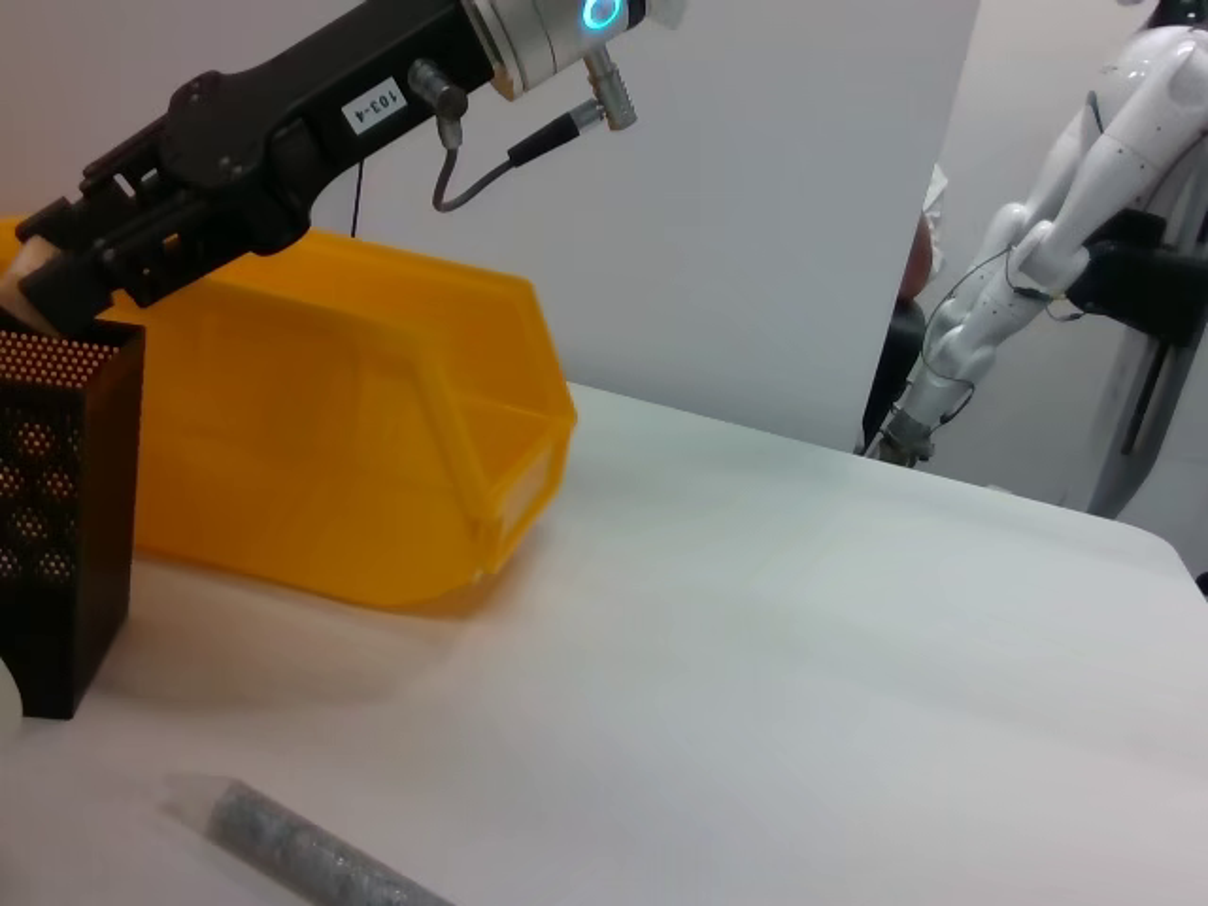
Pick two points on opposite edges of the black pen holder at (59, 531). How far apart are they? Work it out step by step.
Physical size ≈ 12.3 cm
Opposite edges: (72, 340), (72, 716)
Size in the image = 716 - 340 = 376 px
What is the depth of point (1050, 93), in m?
2.279
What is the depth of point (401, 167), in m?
0.849
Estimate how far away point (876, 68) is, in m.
0.780
